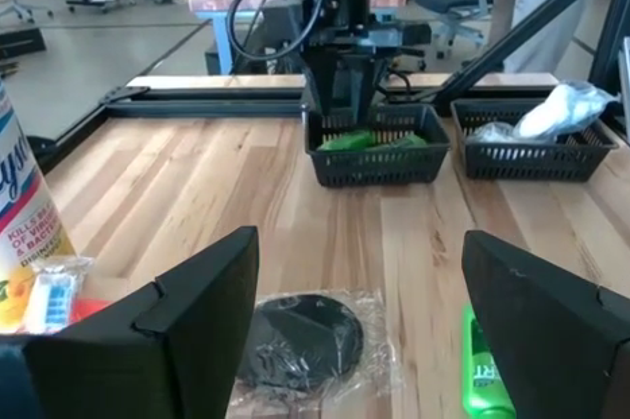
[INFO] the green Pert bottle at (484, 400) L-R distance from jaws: 85 mm right
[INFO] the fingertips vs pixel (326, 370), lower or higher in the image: higher
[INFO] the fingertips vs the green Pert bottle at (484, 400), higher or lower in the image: higher
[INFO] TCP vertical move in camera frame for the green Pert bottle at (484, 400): down
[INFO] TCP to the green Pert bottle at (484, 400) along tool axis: 101 mm
